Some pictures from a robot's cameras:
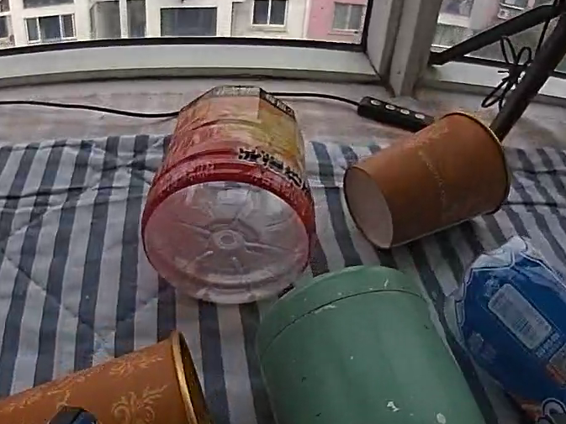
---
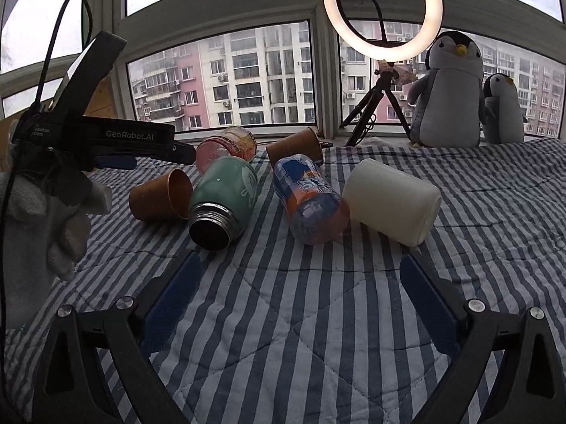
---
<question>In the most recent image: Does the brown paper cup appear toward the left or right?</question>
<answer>left</answer>
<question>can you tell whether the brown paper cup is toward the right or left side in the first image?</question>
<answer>right</answer>
